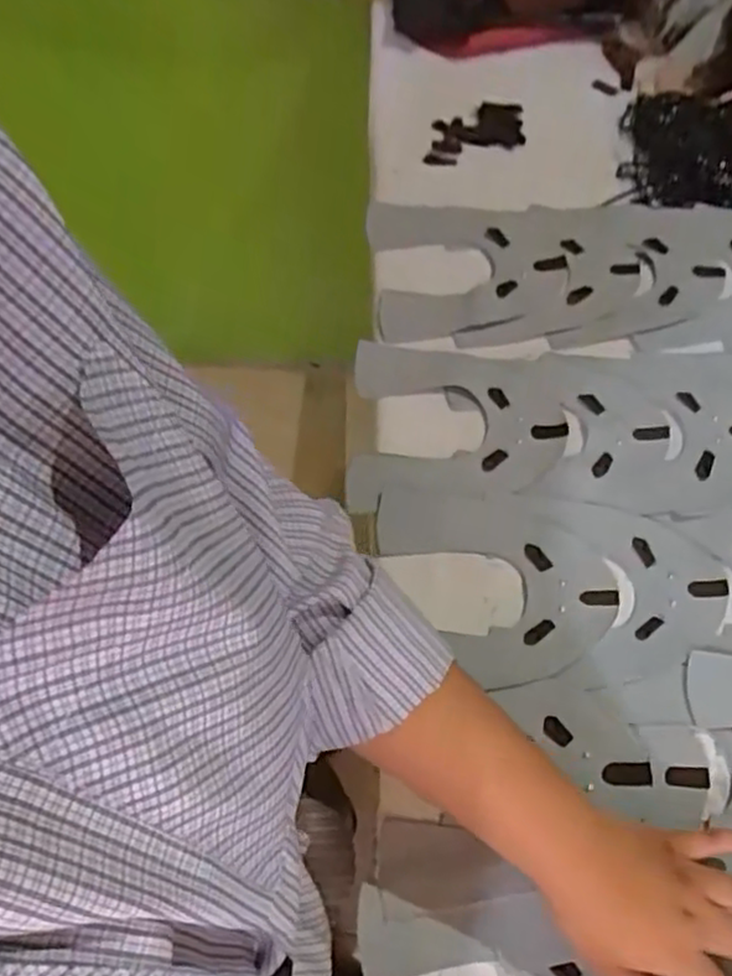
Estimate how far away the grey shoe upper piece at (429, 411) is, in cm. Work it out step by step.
Edges: (351, 459), (561, 457)
Actual size ~ 15.8 cm
Size in pixels = sqrt((561 - 351)**2 + (459 - 457)**2) = 210 px
Focal length ~ 780 px
Distance = focal length * actual size / size in pixels = 780 * 15.8 / 210 = 58.7 cm
